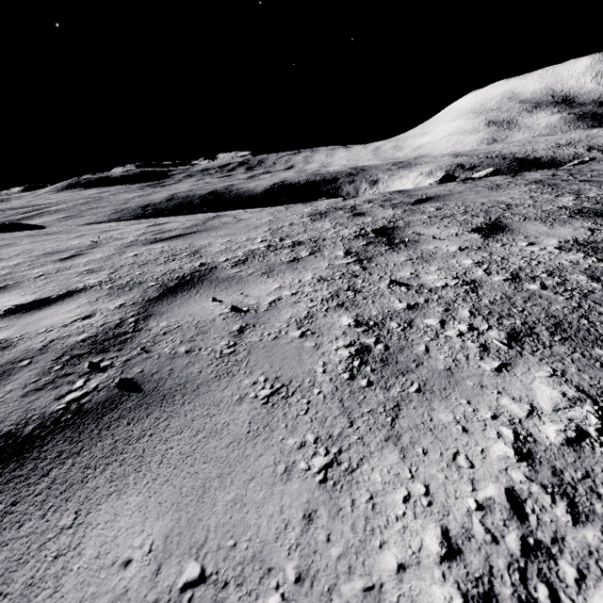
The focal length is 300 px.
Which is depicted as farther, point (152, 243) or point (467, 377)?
point (152, 243)

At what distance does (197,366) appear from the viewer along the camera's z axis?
139 centimetres

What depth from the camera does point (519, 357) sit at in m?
1.20

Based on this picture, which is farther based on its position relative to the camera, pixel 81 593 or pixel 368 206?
pixel 368 206

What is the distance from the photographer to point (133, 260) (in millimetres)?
3494

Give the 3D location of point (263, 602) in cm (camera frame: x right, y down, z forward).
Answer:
(-8, 61, 61)

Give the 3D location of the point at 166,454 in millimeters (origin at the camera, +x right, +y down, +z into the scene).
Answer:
(-431, 488, 962)

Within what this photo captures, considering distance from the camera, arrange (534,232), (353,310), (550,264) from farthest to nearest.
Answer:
(534,232) → (550,264) → (353,310)

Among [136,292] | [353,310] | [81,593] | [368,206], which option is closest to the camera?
[81,593]

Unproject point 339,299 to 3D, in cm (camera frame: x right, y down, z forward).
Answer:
(24, -1, 189)

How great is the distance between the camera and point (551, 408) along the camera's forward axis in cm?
96

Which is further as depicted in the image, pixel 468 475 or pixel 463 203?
pixel 463 203

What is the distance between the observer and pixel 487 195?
4910 millimetres

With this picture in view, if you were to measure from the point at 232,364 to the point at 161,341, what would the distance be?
1.73 ft

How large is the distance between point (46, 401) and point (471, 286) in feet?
7.38

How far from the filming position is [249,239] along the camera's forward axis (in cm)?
382

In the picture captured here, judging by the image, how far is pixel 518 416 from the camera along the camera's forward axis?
0.94m

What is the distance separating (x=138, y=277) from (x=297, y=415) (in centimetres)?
242

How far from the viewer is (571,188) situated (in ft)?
15.1

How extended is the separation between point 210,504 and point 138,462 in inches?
12.2

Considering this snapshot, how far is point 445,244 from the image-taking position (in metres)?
2.70

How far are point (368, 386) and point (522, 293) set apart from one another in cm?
118

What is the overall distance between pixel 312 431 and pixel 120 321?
1.58m
